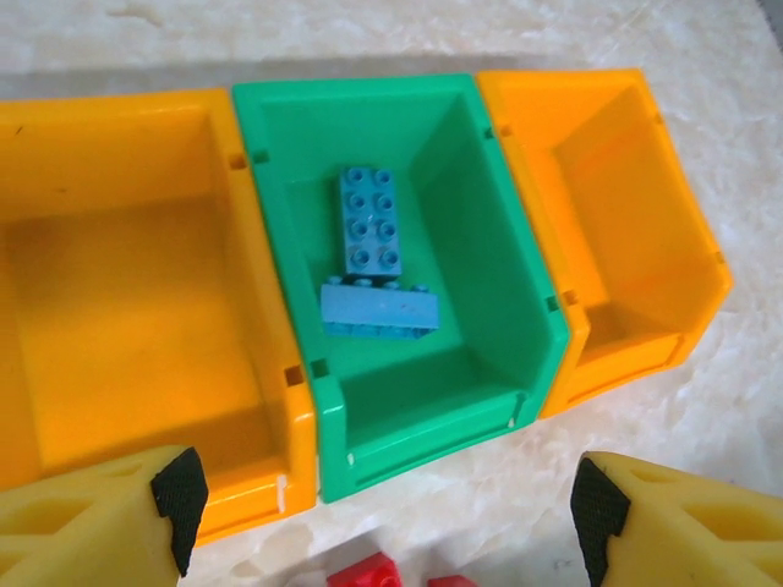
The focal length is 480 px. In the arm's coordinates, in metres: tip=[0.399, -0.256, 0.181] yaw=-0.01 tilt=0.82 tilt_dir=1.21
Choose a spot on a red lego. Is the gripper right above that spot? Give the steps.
Red lego: at (367, 570)
Going straight down, the gripper lands at: (294, 458)
Offset right in the image ≈ 0.046 m
Offset up in the image ≈ -0.053 m
Image right, in the arm's axes = (cos(yaw), sin(yaw)) = (cos(-0.01), sin(-0.01)) = (1.000, -0.010)
Image up, in the arm's axes = (-sin(yaw), cos(yaw)) = (0.010, 1.000)
Move = offset right × image right + offset up × image up = 0.046 × (1.000, -0.010) + (-0.053) × (0.010, 1.000) = (0.045, -0.053) m
Target = tip + move = (0.399, -0.256) + (0.045, -0.053) = (0.444, -0.309) m
Distance to move = √(0.045² + (-0.053)²) = 0.070 m
Lined up (within 0.02 m)? 0.070 ≥ 0.02, so no
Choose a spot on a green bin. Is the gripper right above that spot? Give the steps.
Green bin: at (520, 281)
Going straight down, the gripper lands at: (294, 458)
Offset right in the image ≈ 0.100 m
Offset up in the image ≈ 0.080 m
Image right, in the arm's axes = (cos(yaw), sin(yaw)) = (cos(-0.01), sin(-0.01)) = (1.000, -0.010)
Image up, in the arm's axes = (-sin(yaw), cos(yaw)) = (0.010, 1.000)
Move = offset right × image right + offset up × image up = 0.100 × (1.000, -0.010) + 0.080 × (0.010, 1.000) = (0.101, 0.079) m
Target = tip + move = (0.399, -0.256) + (0.101, 0.079) = (0.500, -0.177) m
Distance to move = √(0.101² + 0.079²) = 0.128 m
Lined up (within 0.02 m)? 0.128 ≥ 0.02, so no
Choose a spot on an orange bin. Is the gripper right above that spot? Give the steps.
Orange bin: at (122, 306)
Going straight down, the gripper lands at: (294, 458)
Offset right in the image ≈ -0.079 m
Offset up in the image ≈ 0.070 m
Image right, in the arm's axes = (cos(yaw), sin(yaw)) = (cos(-0.01), sin(-0.01)) = (1.000, -0.010)
Image up, in the arm's axes = (-sin(yaw), cos(yaw)) = (0.010, 1.000)
Move = offset right × image right + offset up × image up = -0.079 × (1.000, -0.010) + 0.070 × (0.010, 1.000) = (-0.078, 0.071) m
Target = tip + move = (0.399, -0.256) + (-0.078, 0.071) = (0.321, -0.185) m
Distance to move = √((-0.078)² + 0.071²) = 0.105 m
Lined up (within 0.02 m)? 0.105 ≥ 0.02, so no
